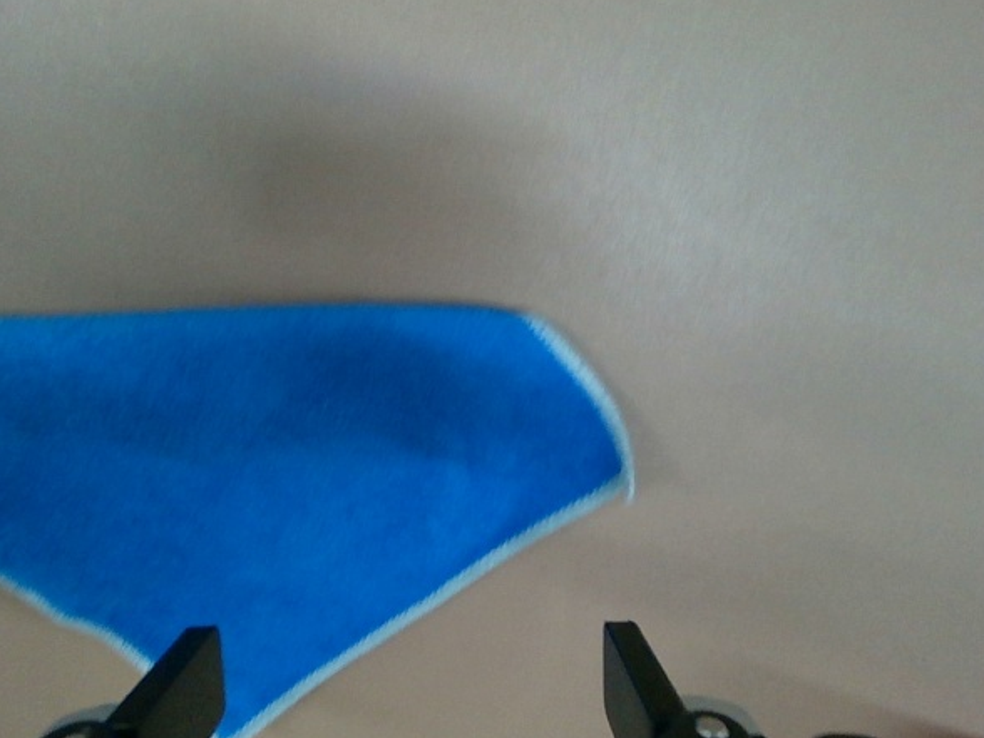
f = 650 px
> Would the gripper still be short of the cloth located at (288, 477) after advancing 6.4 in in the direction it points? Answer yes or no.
No
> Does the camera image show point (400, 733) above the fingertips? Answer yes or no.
No.
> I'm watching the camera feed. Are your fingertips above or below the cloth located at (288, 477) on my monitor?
In the photo, the fingertips are below the cloth located at (288, 477).
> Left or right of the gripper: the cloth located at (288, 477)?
For the cloth located at (288, 477), it's left.
